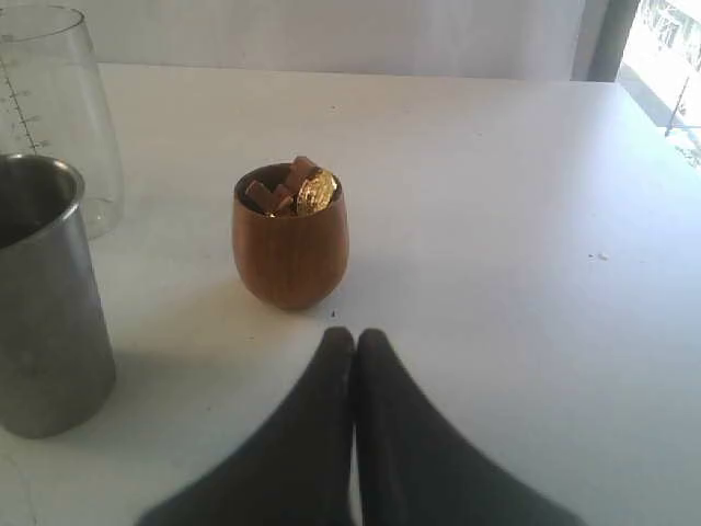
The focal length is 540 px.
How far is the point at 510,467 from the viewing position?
26.4cm

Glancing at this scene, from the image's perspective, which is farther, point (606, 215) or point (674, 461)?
point (606, 215)

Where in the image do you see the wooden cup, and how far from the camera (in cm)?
[290,247], 30.8 cm

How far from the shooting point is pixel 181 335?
13.22 inches

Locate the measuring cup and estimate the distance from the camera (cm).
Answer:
(60, 110), 36.0 cm

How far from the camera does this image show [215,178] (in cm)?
49.7

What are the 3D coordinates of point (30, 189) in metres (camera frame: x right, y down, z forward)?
(-0.161, -0.025, 0.276)

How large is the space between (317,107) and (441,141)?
161 mm

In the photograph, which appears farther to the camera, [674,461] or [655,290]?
[655,290]

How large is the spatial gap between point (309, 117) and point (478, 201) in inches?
9.31

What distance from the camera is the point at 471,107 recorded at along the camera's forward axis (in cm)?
63.6

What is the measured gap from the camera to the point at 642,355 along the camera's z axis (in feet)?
1.057

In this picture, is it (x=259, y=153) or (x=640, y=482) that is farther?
(x=259, y=153)

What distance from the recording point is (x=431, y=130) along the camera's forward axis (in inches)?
23.00

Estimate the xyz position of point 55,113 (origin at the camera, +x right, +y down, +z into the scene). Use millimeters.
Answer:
(-193, -83, 358)

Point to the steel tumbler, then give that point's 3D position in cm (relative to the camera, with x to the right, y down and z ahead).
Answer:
(44, 318), at (-13.3, 3.5, 23.9)

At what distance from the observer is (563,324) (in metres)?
0.343

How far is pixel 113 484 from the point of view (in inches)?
10.13

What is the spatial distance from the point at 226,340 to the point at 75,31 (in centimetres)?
21.9

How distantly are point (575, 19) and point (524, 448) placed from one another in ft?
2.005
